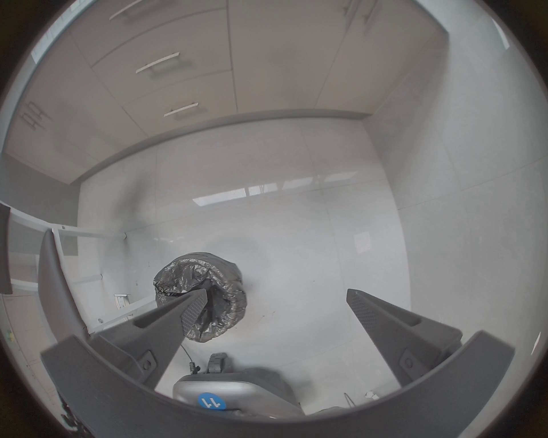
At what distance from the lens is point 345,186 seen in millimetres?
702

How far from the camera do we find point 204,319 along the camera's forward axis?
339 mm

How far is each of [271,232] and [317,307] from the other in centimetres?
40.3

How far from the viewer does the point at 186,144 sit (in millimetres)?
658

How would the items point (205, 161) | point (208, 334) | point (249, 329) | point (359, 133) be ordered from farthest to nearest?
point (359, 133), point (205, 161), point (249, 329), point (208, 334)

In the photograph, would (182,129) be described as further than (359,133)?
No

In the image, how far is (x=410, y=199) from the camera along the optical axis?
621mm

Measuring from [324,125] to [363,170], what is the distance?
348 mm

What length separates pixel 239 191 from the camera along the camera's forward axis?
64.5cm

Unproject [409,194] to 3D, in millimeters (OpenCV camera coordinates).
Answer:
(735, -135, 619)

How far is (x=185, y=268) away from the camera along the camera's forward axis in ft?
1.14

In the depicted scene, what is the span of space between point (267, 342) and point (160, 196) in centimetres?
84.6

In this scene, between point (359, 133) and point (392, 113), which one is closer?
point (392, 113)

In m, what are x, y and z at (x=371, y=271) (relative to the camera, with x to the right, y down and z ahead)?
(0.496, 0.270, 0.644)

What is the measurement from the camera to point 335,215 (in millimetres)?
672

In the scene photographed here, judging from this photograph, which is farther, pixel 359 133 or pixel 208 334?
pixel 359 133

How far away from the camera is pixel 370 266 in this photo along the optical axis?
0.65 metres

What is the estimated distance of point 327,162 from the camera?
2.339ft

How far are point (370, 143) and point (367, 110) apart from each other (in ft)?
0.70

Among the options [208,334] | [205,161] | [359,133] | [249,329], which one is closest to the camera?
[208,334]

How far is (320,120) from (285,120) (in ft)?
0.70

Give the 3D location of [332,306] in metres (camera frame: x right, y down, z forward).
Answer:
(0.276, 0.407, 0.601)

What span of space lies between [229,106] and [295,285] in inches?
32.69
